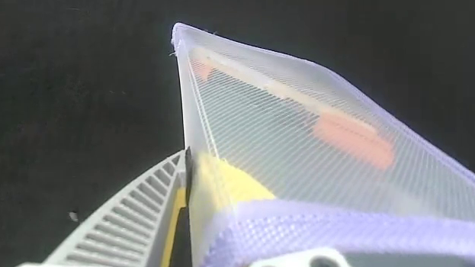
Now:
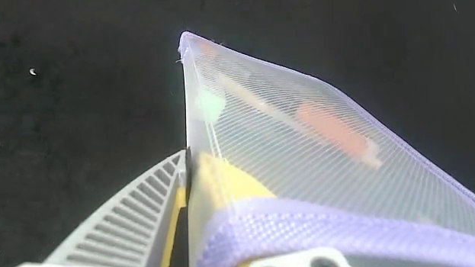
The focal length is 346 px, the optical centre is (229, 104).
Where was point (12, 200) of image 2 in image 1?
out of view
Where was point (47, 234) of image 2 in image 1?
[10, 253]
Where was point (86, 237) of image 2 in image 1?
on the gripper
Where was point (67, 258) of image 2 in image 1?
on the gripper
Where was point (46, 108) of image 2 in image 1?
out of view
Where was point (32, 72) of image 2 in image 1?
out of view
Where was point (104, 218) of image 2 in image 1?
on the gripper
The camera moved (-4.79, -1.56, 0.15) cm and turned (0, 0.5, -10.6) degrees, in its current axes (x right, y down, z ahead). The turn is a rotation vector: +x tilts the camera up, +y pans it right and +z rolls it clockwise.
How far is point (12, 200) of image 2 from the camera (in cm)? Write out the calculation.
In image 1: out of view, so can't triangulate
Depth by eye ≈ 24.5 cm
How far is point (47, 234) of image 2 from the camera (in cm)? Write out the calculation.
In image 1: (10, 253)
Lens distortion: small
Without the rotation = (10, 253) rotated by (0, -0.5, 10.6) degrees = (-18, 211)
Shift in x = -18 - 47 = -65 px
Pixels from centre = -18 - 229 = -247 px
Depth = (focal length * move right - pixels from centre * move ahead) / shift = (346 * (-4.79) - (-247) * 0.15) / (-65) = (-1657.34 - (-37.05)) / (-65) = -1620.29 / (-65) = 24.9 cm
